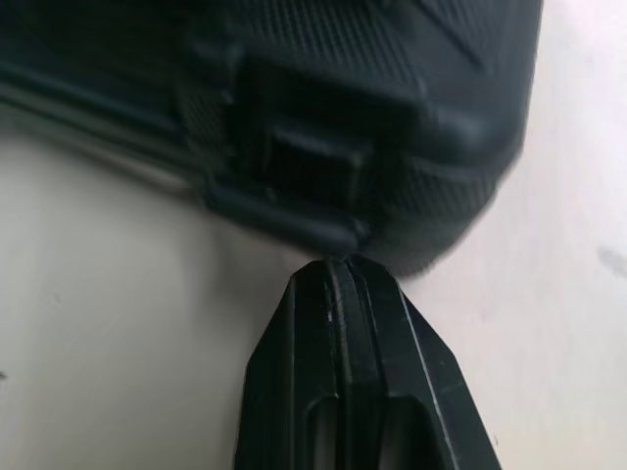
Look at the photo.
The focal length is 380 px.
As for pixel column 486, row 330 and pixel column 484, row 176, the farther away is pixel column 486, row 330.
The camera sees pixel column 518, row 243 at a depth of 11.4cm.
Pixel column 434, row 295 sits 10.1cm from the camera.
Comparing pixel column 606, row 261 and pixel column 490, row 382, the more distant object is pixel column 606, row 261.
